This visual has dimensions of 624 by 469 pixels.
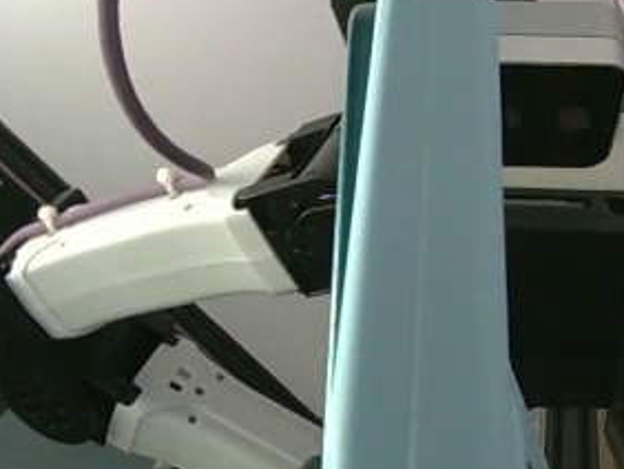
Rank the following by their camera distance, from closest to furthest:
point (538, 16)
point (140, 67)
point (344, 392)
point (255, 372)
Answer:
point (344, 392), point (538, 16), point (140, 67), point (255, 372)

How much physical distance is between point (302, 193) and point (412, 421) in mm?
308

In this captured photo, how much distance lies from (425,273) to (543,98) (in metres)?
0.166

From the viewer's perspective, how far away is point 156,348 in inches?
21.72

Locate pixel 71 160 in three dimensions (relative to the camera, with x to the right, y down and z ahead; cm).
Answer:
(-22.5, -7.1, 84.9)

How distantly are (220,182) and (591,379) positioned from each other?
21.3 centimetres

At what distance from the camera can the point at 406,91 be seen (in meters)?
0.078

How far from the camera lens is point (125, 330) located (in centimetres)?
54.1

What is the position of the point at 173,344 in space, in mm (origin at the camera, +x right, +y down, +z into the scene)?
(-85, 68, 557)

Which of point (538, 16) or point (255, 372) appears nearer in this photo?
point (538, 16)

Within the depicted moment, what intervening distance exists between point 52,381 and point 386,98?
47.5 cm

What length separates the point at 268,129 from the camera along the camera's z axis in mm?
776

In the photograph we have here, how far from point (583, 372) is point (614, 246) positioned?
0.161 feet

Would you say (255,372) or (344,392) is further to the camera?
(255,372)

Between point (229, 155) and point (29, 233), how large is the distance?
313 mm

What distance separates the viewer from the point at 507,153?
0.239 metres

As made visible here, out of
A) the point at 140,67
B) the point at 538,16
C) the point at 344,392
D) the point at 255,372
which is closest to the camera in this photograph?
the point at 344,392

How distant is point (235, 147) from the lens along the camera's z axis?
793 mm

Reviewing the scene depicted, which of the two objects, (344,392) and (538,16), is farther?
(538,16)

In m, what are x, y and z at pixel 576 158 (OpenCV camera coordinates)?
(0.075, -0.022, 0.237)

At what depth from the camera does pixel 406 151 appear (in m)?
0.073

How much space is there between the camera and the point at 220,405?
0.539 metres

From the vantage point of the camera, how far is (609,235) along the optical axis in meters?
0.236
